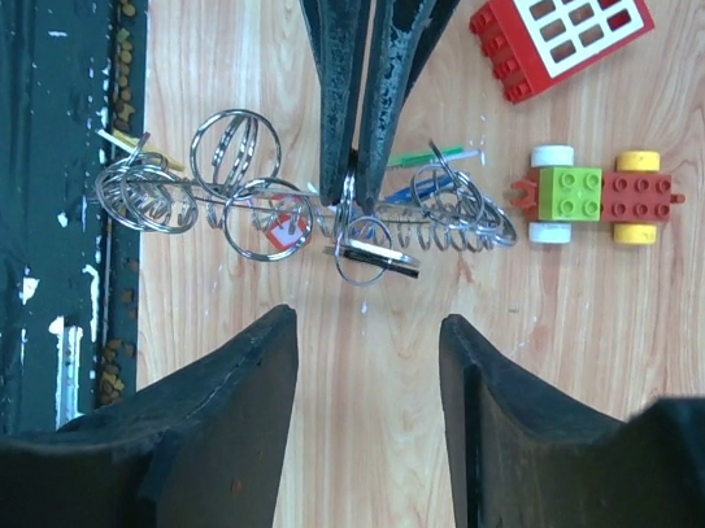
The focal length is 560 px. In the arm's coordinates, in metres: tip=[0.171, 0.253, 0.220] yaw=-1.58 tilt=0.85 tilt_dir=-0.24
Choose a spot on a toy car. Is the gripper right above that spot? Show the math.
Toy car: at (626, 196)
Where the gripper would land: (301, 265)
Offset right in the picture ≈ 0.207 m
Offset up in the picture ≈ 0.041 m
Picture right, in the arm's axes = (cos(yaw), sin(yaw)) = (cos(-1.58), sin(-1.58)) = (-0.009, -1.000)
Picture up, in the arm's axes = (-sin(yaw), cos(yaw)) = (1.000, -0.009)
Move = offset right × picture right + offset up × picture up = 0.207 × (-0.009, -1.000) + 0.041 × (1.000, -0.009) = (0.039, -0.207) m
Goal = tip + move = (0.171, 0.253) + (0.039, -0.207) = (0.210, 0.046) m
Length of the move = √(0.039² + (-0.207)²) = 0.211 m
Lined up (within 0.02 m)? 0.211 ≥ 0.02, so no
